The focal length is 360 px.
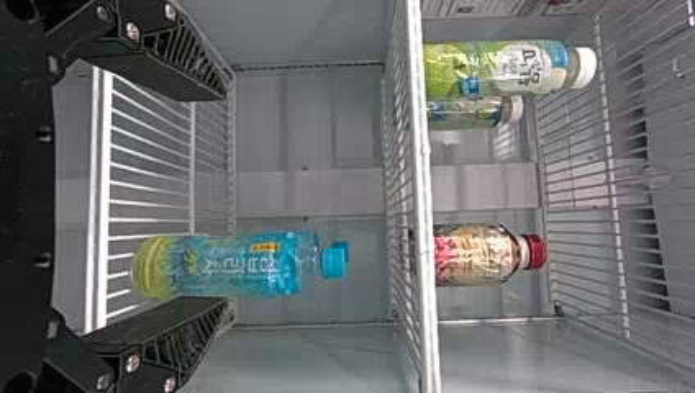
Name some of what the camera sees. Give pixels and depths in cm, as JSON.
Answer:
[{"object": "blue-capped bottle", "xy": [228, 264], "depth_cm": 34.2}]

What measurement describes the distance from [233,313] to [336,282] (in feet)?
0.620

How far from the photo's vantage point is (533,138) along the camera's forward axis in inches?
25.76

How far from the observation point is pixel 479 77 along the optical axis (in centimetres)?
34.0

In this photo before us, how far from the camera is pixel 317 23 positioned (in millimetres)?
516

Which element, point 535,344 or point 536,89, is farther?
point 535,344

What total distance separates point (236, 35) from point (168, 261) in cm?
36.4

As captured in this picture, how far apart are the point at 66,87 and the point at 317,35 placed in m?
0.510

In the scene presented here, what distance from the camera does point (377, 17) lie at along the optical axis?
1.660 ft

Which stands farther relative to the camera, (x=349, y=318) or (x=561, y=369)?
(x=349, y=318)

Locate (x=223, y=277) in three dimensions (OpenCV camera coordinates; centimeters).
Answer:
(-12.4, 8.0, 34.1)

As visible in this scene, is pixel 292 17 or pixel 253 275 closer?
pixel 253 275

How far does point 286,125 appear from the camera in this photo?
2.204ft

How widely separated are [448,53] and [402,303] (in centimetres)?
33.8

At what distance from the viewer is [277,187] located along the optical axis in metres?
0.652

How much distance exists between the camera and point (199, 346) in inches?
6.09

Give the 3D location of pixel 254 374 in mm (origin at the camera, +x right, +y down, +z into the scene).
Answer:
(-115, 211, 415)

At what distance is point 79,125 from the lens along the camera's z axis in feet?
2.207
